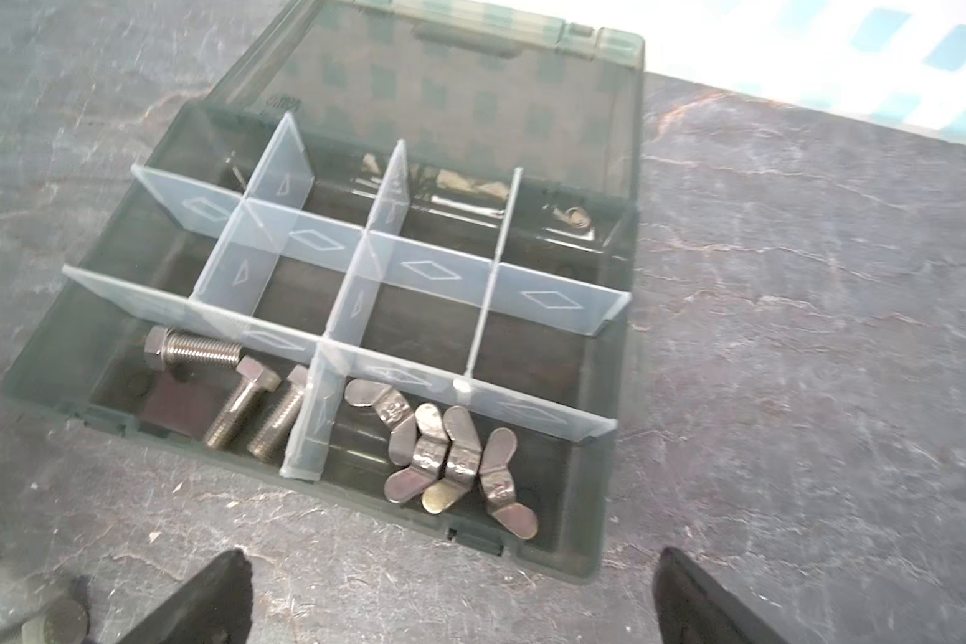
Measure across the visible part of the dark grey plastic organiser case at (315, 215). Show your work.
Actual size ≈ 29.7 cm
Edge pixels: (147, 161), (626, 316)
Size in the image = √((626 − 147)² + (316 − 161)²) = 503 px
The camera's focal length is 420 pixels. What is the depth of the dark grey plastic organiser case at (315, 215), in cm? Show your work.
Distance = focal length × actual size / size in the image = 420 × 29.7 / 503 = 24.8 cm
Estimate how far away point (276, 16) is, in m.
0.352
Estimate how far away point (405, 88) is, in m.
0.348
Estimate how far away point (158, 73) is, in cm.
35.1
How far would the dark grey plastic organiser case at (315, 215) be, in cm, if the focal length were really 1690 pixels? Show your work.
Distance = focal length × actual size / size in the image = 1690 × 29.7 / 503 = 99.8 cm
